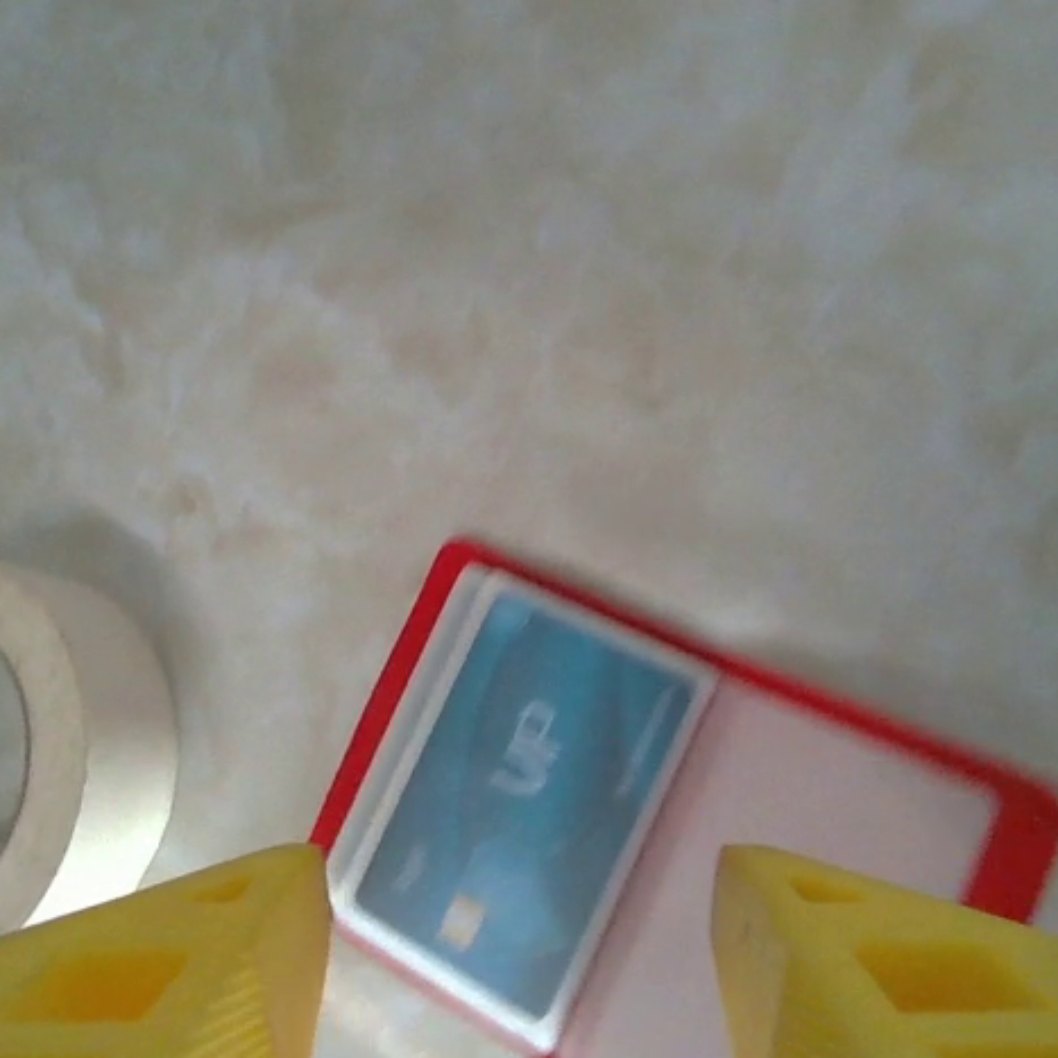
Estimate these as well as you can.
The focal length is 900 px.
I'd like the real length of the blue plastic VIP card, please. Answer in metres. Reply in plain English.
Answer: The estimated length of the blue plastic VIP card is 0.095 meters.
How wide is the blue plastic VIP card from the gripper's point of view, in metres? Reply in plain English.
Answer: To grasp the blue plastic VIP card, the gripper must open about 0.062 meters.
